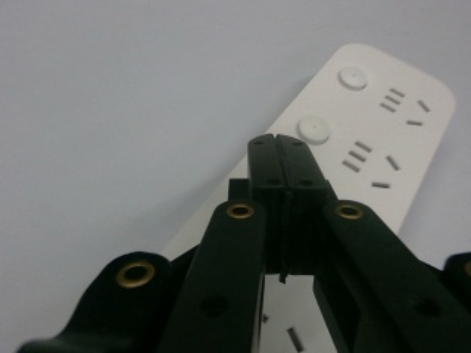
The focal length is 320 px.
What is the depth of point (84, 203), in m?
0.15
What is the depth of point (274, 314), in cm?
10.7
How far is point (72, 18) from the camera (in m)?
0.22
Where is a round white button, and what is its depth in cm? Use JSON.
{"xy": [312, 130], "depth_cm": 14.6}
